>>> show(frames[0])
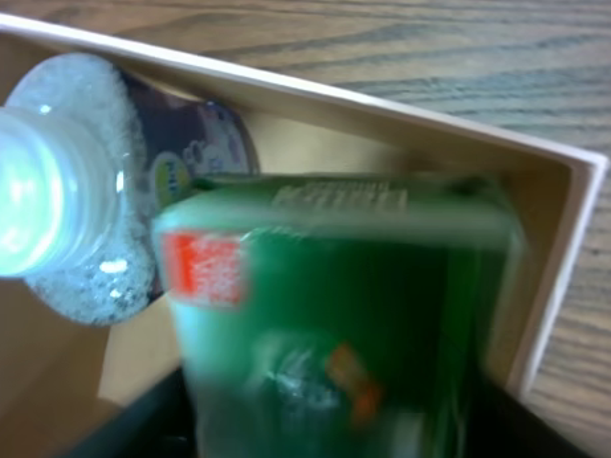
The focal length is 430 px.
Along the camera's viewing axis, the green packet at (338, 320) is 61 mm out.
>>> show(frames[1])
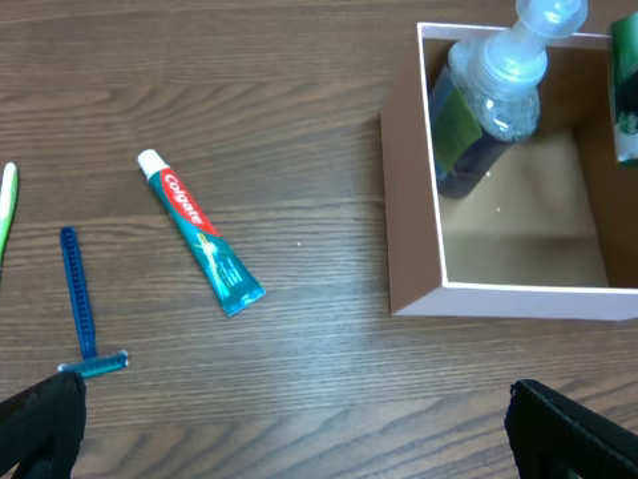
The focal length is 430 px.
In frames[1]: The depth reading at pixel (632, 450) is 65 mm.
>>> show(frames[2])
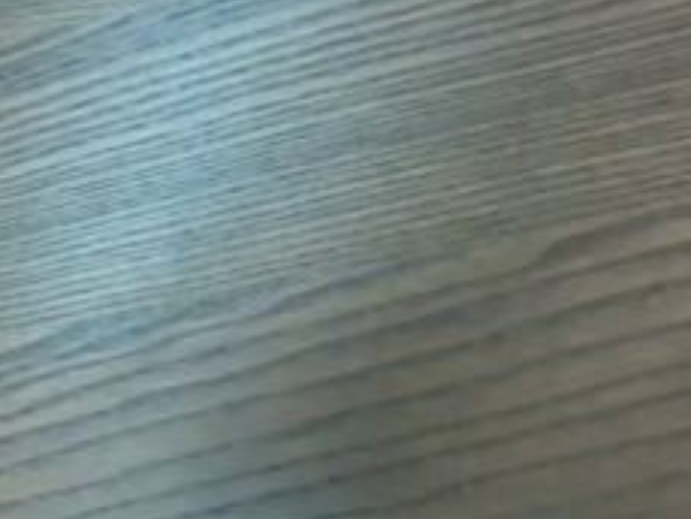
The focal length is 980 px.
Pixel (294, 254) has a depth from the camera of 300 mm.
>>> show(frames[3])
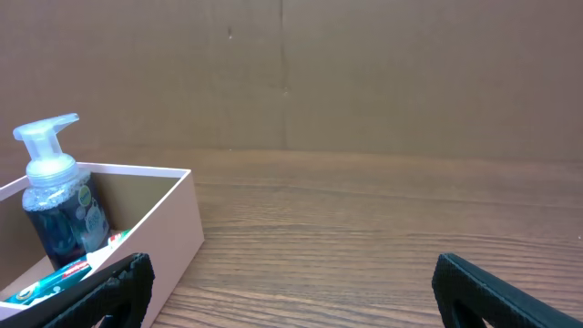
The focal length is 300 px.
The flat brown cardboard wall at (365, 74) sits 546 mm from the camera.
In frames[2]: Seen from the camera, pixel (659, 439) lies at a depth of 313 mm.
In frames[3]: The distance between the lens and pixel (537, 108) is 528 mm.
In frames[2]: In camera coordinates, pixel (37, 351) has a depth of 294 mm.
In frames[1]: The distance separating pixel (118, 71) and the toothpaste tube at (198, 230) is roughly 180 mm.
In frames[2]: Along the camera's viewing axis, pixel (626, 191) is 308 mm out.
